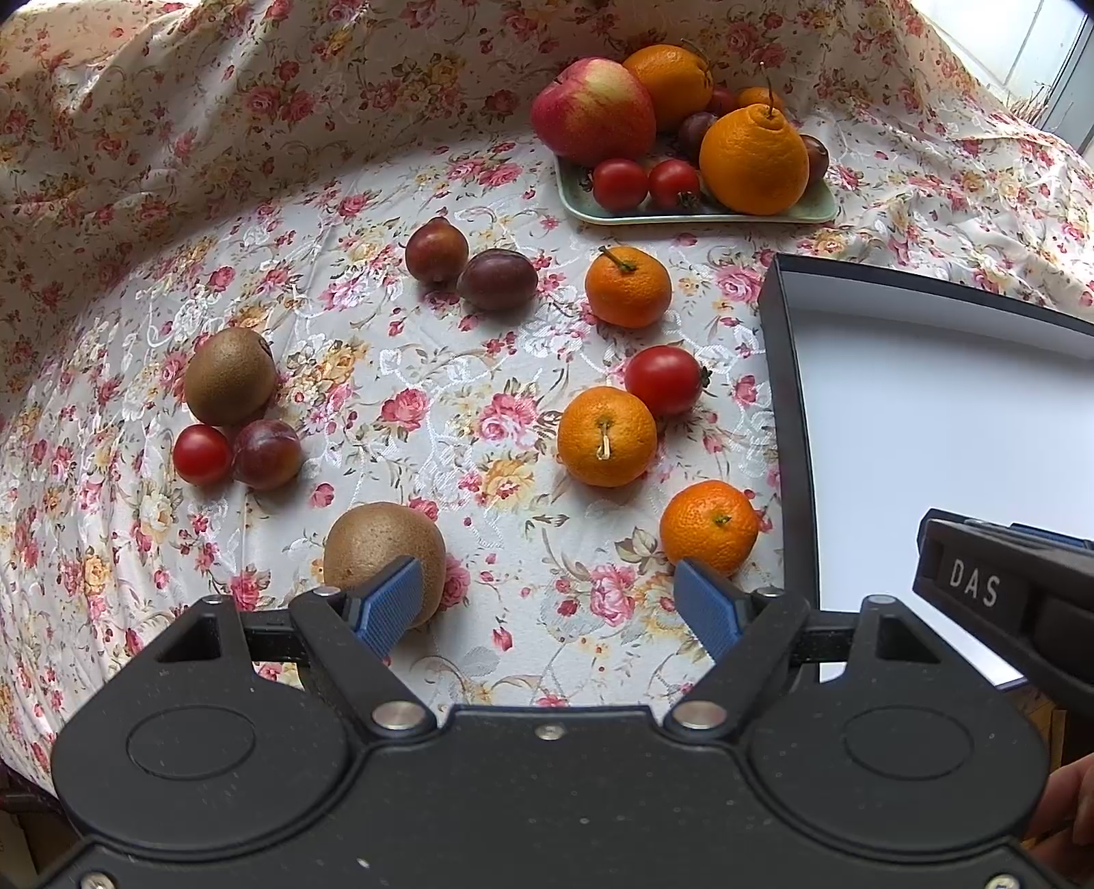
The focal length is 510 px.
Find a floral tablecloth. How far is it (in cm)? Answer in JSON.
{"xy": [409, 382], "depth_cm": 25.5}
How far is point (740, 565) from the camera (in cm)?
19.4
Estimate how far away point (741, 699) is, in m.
0.062
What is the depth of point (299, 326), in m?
0.276
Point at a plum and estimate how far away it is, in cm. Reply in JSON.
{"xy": [267, 453], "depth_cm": 22.0}
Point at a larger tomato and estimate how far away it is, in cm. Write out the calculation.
Position in the image: (665, 380)
Opposite edges: (638, 353), (693, 405)
Apparent span = √((693 − 638)² + (405 − 353)²) = 76 px
Real span ≈ 3.4 cm
Distance = focal length × real span ÷ apparent span = 510 × 3.4 ÷ 76 = 22.8 cm
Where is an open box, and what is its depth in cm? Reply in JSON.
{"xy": [785, 409], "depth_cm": 21.0}
